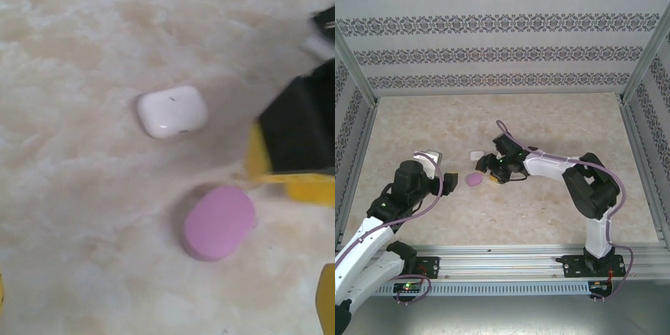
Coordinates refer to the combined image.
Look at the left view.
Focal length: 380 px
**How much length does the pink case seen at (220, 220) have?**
I'd guess 63 mm.

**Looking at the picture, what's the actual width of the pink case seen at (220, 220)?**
About 41 mm.

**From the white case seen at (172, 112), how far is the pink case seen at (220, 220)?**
Estimated: 101 mm.

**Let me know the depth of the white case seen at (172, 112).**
Close to 325 mm.

